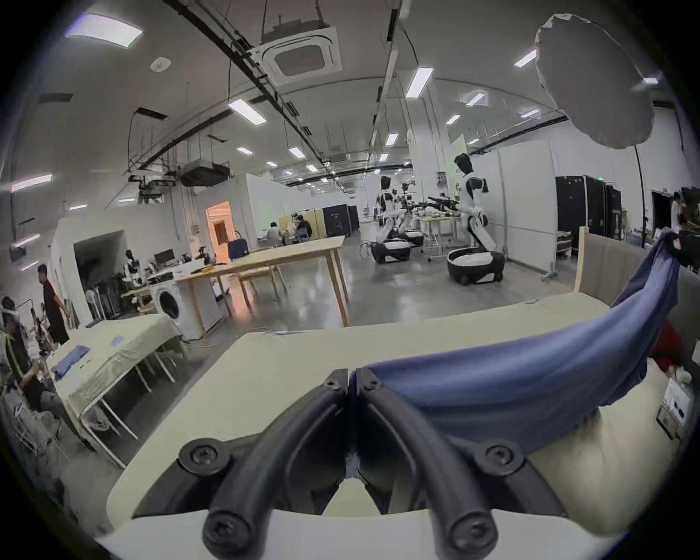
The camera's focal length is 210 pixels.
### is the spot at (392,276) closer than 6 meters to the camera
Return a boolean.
true

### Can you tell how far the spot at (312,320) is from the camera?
about 2.10 meters

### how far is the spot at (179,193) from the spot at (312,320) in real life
about 6.91 meters

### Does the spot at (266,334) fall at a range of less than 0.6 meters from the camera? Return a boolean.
false

